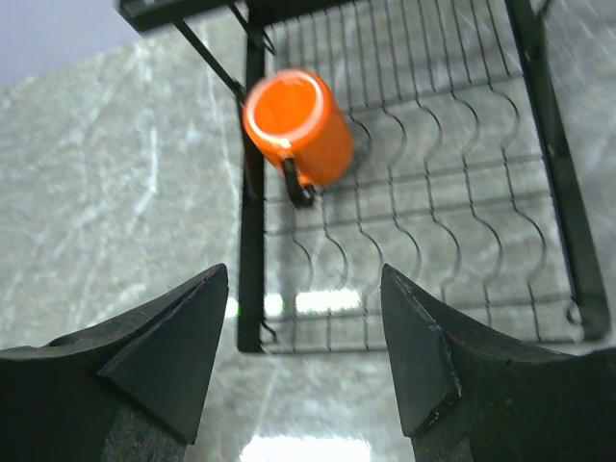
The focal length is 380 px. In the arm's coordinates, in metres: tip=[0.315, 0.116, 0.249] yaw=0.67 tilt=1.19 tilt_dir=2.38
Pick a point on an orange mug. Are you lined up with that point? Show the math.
Orange mug: at (294, 120)
Going straight down, the gripper lands at: (393, 315)
Error right in the picture ≈ -0.062 m
Error up in the picture ≈ 0.162 m
Picture right, in the arm's axes = (cos(yaw), sin(yaw)) = (cos(0.67), sin(0.67)) = (0.784, 0.621)
Picture up, in the arm's axes = (-sin(yaw), cos(yaw)) = (-0.621, 0.784)
Move = error right × picture right + error up × picture up = -0.062 × (0.784, 0.621) + 0.162 × (-0.621, 0.784) = (-0.149, 0.089) m
Goal = tip + move = (0.315, 0.116) + (-0.149, 0.089) = (0.166, 0.205) m
Distance to move = √((-0.149)² + 0.089²) = 0.174 m
Lined up (within 0.02 m)? 0.174 ≥ 0.02, so no
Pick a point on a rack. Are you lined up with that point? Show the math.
Rack: at (458, 192)
Going straight down, the gripper lands at: (393, 315)
Error right in the picture ≈ 0.072 m
Error up in the picture ≈ 0.119 m
Picture right, in the arm's axes = (cos(yaw), sin(yaw)) = (cos(0.67), sin(0.67)) = (0.784, 0.621)
Picture up, in the arm's axes = (-sin(yaw), cos(yaw)) = (-0.621, 0.784)
Move = error right × picture right + error up × picture up = 0.072 × (0.784, 0.621) + 0.119 × (-0.621, 0.784) = (-0.017, 0.138) m
Goal = tip + move = (0.315, 0.116) + (-0.017, 0.138) = (0.298, 0.254) m
Distance to move = √((-0.017)² + 0.138²) = 0.139 m
Lined up (within 0.02 m)? 0.139 ≥ 0.02, so no
